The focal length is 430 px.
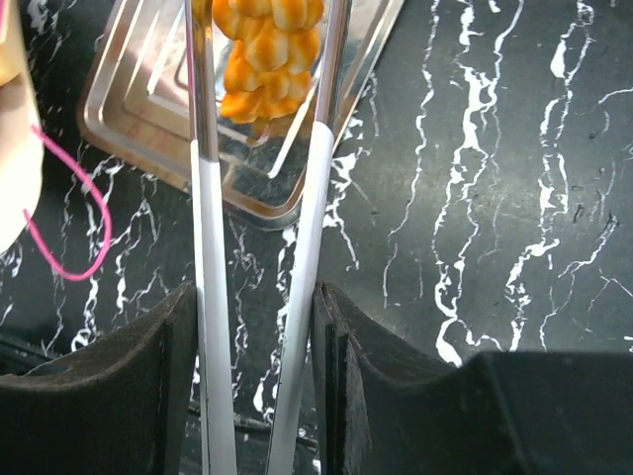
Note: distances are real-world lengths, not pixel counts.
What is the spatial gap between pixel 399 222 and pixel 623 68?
18.8 centimetres

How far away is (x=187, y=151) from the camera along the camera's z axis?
0.392 m

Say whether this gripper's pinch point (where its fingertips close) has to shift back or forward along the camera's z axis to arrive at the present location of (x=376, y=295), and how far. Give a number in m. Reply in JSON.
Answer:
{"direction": "forward", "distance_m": 0.212}

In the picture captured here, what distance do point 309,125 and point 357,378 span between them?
314 mm

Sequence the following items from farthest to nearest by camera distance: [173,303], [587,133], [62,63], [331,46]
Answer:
[62,63], [587,133], [331,46], [173,303]

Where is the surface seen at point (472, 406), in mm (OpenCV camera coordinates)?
(15, 17, 43)

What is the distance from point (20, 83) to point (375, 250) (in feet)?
1.023

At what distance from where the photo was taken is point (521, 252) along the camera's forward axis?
0.337 meters

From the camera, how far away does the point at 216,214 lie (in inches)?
5.44

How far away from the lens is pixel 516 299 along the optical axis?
1.108 ft

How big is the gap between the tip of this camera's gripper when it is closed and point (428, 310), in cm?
23.4

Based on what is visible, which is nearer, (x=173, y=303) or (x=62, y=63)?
(x=173, y=303)

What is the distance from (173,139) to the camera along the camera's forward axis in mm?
395

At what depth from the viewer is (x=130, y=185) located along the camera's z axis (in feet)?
1.335

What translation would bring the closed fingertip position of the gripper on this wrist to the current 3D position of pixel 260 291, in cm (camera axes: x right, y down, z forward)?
(-3.0, 2.9, 23.3)

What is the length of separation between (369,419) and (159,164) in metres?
0.373

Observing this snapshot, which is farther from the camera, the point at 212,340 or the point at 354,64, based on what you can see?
the point at 354,64

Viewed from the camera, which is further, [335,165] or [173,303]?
[335,165]

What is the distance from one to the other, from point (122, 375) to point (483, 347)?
0.323 meters

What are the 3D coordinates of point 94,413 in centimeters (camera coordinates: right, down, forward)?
(-3.2, 2.5, 5.9)

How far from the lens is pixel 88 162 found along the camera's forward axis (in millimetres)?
417

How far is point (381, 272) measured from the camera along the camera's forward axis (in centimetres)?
35.9

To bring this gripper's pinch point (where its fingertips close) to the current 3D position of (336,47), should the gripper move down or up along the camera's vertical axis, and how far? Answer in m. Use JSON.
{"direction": "up", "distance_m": 0.083}

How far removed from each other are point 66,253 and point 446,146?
1.245 ft

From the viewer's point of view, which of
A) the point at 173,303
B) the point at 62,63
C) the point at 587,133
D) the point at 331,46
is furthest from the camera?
the point at 62,63

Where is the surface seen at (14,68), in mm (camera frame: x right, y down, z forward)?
(-231, -129, 308)

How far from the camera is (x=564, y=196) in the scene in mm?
330
